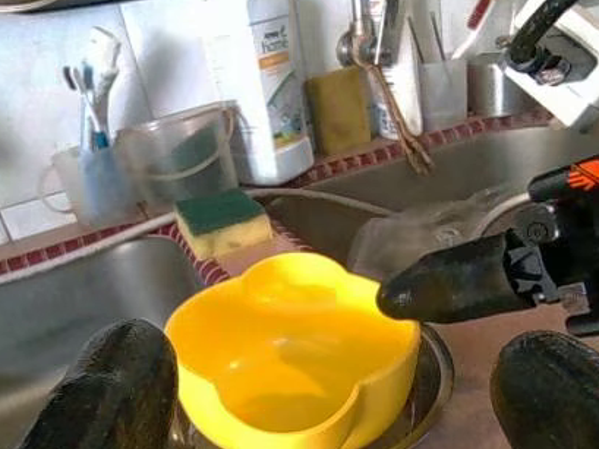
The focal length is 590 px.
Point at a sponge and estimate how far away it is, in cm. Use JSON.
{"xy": [224, 223], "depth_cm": 49.5}
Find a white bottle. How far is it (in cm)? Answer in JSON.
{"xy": [248, 24], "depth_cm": 56.0}
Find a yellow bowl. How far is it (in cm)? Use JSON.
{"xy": [296, 372], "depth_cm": 28.7}
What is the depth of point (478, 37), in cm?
71.7
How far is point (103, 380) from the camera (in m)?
0.078
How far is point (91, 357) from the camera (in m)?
0.085
